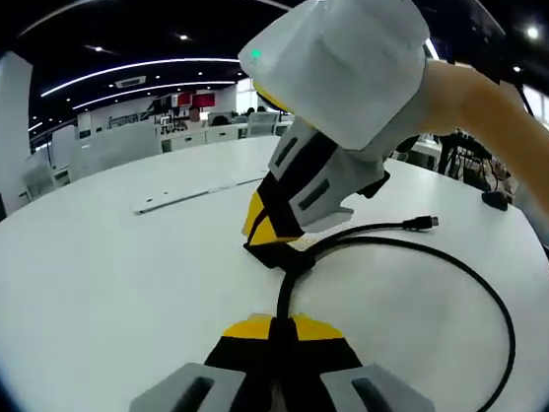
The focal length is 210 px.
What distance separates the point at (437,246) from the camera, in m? 0.181
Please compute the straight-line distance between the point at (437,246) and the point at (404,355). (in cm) 15.0
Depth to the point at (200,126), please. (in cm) 338.1
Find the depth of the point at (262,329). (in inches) 3.2
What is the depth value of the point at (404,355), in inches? 3.3
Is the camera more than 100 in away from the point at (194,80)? yep
